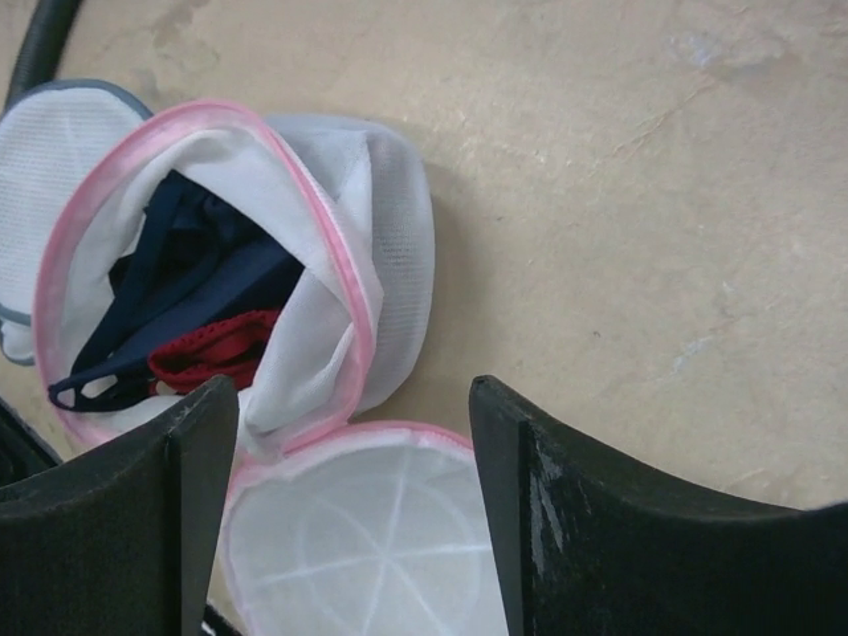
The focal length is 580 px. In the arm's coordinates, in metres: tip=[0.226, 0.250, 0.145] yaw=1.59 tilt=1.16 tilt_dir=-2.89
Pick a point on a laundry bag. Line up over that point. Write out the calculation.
Laundry bag: pixel (358, 553)
Where the gripper would land: (492, 413)
Gap right in the picture ≈ -0.067 m
Gap up in the picture ≈ -0.066 m
Picture right, in the arm's axes = (cos(yaw), sin(yaw)) = (cos(1.59), sin(1.59)) = (-0.019, 1.000)
Picture up, in the arm's axes = (-sin(yaw), cos(yaw)) = (-1.000, -0.019)
Move = gap right × picture right + gap up × picture up = -0.067 × (-0.019, 1.000) + (-0.066) × (-1.000, -0.019) = (0.067, -0.066) m
Target = tip + move = (0.226, 0.250) + (0.067, -0.066) = (0.293, 0.184) m
Distance to move = √(0.067² + (-0.066)²) = 0.094 m
Lined up to begin with (within 0.02 m)? 0.094 ≥ 0.02, so no
